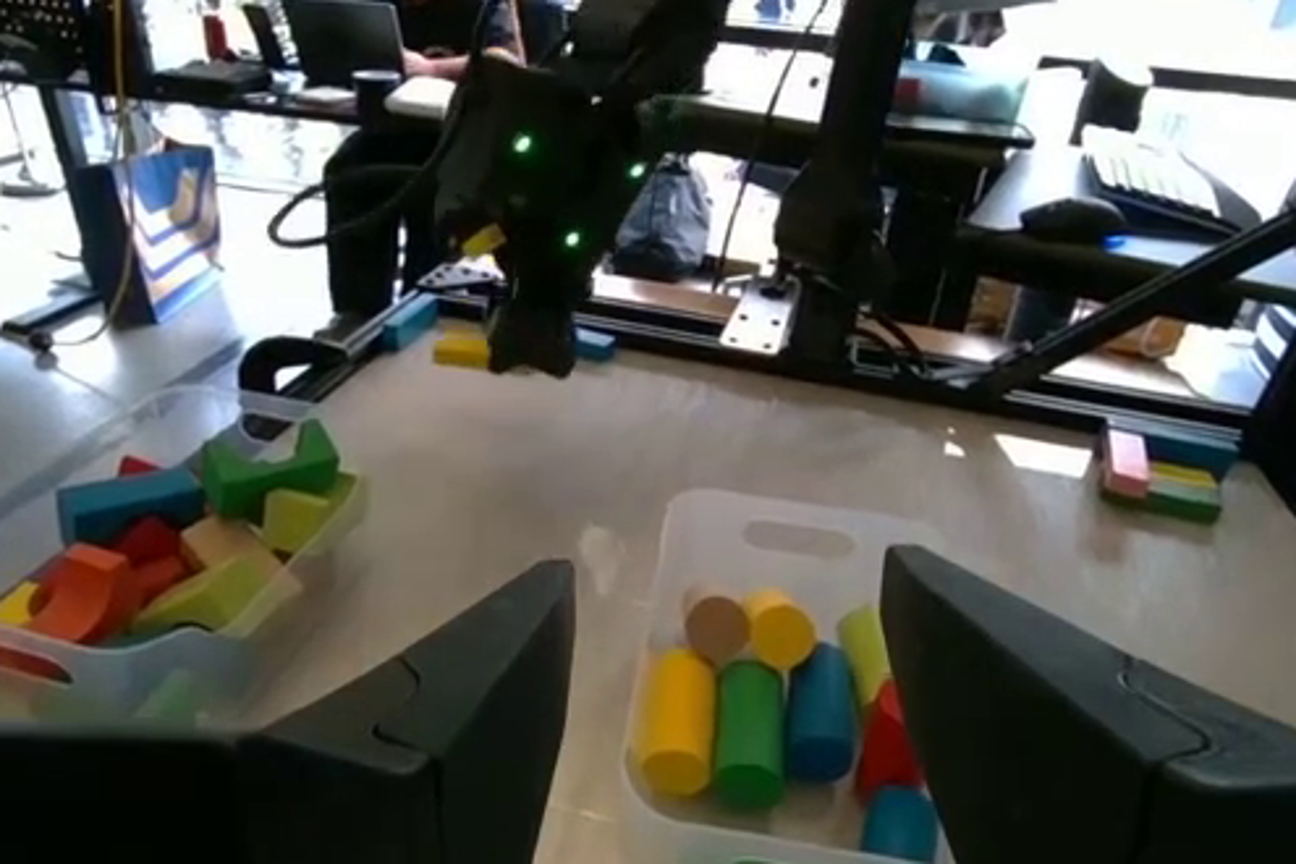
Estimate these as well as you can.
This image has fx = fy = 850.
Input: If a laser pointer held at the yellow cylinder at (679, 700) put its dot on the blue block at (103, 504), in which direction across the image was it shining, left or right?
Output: left
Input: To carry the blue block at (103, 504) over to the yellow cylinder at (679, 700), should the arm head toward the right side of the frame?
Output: yes
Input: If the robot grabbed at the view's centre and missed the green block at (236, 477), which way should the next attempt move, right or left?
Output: left
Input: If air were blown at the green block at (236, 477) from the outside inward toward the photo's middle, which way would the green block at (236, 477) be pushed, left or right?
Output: right
